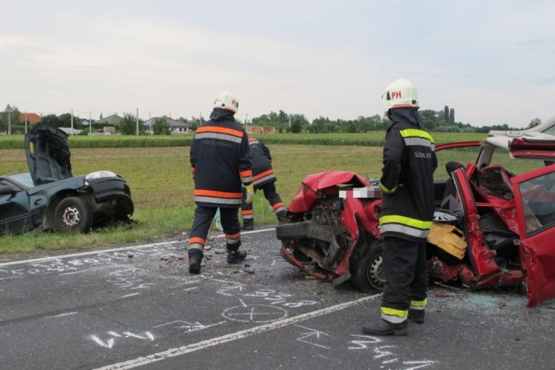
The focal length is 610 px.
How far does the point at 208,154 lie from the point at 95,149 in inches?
1698

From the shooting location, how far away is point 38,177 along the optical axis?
9.28 metres

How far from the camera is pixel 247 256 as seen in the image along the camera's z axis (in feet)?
24.6

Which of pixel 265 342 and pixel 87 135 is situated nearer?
pixel 265 342

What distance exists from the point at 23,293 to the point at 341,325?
3.00 metres

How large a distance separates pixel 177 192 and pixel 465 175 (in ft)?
39.4

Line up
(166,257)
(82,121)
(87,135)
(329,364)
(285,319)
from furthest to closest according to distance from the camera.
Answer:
(82,121), (87,135), (166,257), (285,319), (329,364)

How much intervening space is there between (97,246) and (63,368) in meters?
4.28

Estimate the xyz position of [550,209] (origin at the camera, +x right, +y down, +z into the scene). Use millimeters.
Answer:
(2237, 197, 5016)

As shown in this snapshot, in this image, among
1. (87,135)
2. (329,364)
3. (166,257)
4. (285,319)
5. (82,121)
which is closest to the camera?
(329,364)

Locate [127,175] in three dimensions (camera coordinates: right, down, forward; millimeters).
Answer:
(-5652, -349, 23062)

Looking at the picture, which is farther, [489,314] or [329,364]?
[489,314]

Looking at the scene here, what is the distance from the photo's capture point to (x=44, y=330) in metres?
4.61

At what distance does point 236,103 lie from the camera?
6926mm

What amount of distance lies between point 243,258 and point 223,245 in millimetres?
1010

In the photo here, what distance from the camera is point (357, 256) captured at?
569 cm

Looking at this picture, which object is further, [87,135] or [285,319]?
[87,135]

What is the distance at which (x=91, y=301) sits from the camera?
5.41m

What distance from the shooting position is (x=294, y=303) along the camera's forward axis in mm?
5387

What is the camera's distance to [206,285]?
6.04 m

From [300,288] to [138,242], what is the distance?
10.6 ft

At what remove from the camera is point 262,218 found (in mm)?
10469

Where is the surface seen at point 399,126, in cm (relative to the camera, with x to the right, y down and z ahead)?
(94, -45, 468)
